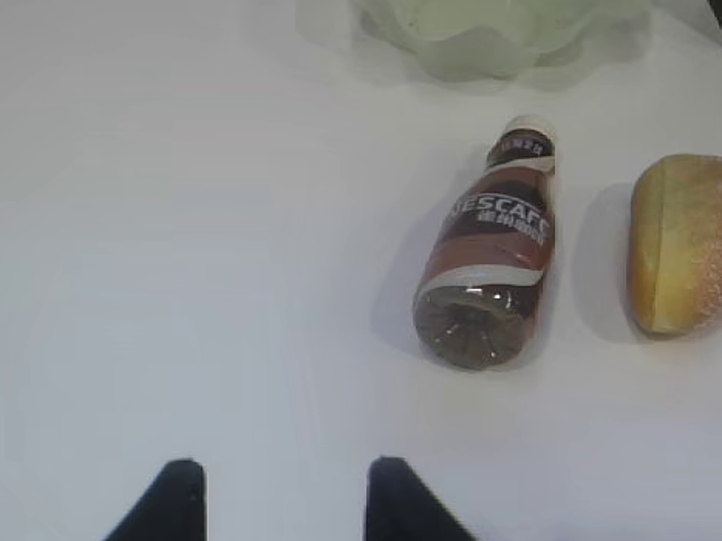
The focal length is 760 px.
In order to align with the bottle located at x=478, y=296, should the arm translate left or right? Tell me briefly.
=> Easy: right.
Forward distance along the gripper's axis, fingertips to the bottle located at x=478, y=296? Tell me briefly.
=> Roughly 22.8 centimeters ahead of the tips.
